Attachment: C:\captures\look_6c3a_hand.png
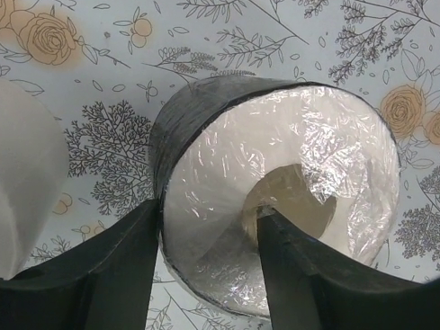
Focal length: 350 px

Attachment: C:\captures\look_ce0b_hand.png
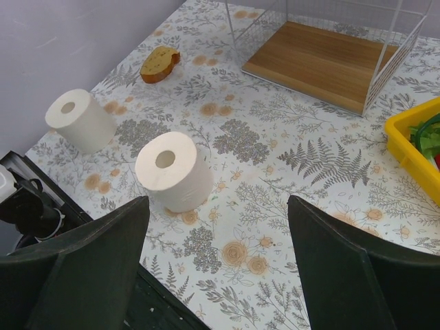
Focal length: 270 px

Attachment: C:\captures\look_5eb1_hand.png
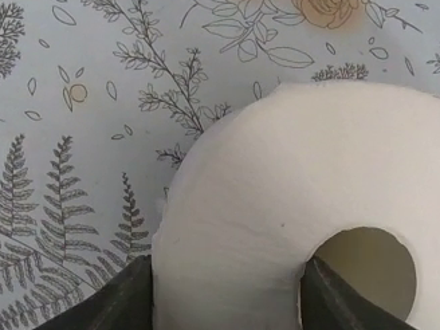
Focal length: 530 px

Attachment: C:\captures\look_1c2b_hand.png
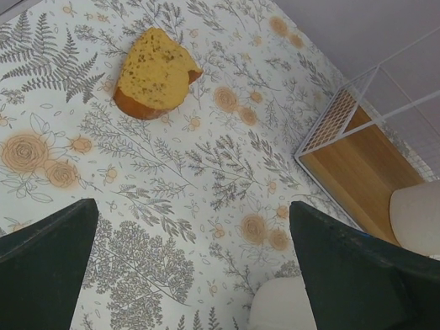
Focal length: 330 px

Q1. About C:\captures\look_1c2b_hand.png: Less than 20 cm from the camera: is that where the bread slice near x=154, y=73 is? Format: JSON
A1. {"result": false}

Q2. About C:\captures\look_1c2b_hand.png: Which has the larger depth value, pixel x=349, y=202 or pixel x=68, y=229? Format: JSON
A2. {"result": "pixel x=349, y=202"}

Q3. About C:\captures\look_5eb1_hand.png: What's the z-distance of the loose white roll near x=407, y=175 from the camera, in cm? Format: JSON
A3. {"result_cm": 13.2}

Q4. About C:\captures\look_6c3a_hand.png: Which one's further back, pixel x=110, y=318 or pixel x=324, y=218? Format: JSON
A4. {"result": "pixel x=324, y=218"}

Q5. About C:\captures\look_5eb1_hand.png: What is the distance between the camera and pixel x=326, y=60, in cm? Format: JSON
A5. {"result_cm": 23.3}

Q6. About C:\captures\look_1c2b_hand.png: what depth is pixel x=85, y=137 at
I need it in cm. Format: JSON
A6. {"result_cm": 35.2}

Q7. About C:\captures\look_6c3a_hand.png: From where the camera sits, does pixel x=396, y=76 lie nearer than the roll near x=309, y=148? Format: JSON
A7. {"result": false}

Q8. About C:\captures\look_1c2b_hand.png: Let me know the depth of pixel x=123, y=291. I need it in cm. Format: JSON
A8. {"result_cm": 32.6}

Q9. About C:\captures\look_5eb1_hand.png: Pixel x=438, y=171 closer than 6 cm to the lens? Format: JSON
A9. {"result": false}

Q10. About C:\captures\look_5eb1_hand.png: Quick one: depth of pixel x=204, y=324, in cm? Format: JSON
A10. {"result_cm": 13.1}

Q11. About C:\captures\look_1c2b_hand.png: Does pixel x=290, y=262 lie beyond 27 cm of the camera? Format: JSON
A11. {"result": true}

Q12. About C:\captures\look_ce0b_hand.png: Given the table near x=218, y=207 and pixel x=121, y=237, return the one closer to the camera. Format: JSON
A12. {"result": "pixel x=121, y=237"}

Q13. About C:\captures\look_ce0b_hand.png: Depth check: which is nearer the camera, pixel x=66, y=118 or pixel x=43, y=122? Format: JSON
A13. {"result": "pixel x=66, y=118"}

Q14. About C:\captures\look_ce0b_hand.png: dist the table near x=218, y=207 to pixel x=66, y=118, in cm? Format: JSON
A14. {"result_cm": 37.1}

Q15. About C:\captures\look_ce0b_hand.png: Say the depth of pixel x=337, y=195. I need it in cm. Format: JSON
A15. {"result_cm": 44.3}

